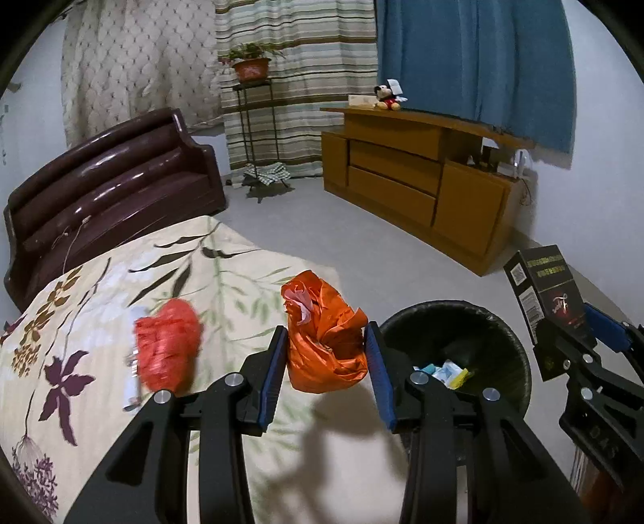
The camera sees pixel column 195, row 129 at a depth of 177.3 centimeters.
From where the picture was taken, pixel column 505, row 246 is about 121.8 centimeters away.
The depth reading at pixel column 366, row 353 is 10.6 centimeters.
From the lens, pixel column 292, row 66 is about 150.6 centimeters away.
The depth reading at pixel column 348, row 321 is 10.4 centimeters.
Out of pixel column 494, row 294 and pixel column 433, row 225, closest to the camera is pixel column 494, row 294.
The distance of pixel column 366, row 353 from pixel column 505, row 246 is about 155.9 centimeters.
